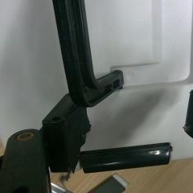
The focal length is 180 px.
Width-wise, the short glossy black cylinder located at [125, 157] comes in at 1.7 cm.
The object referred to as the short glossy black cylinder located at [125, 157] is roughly 6.9 cm long.
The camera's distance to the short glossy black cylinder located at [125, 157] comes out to 13.3 cm.
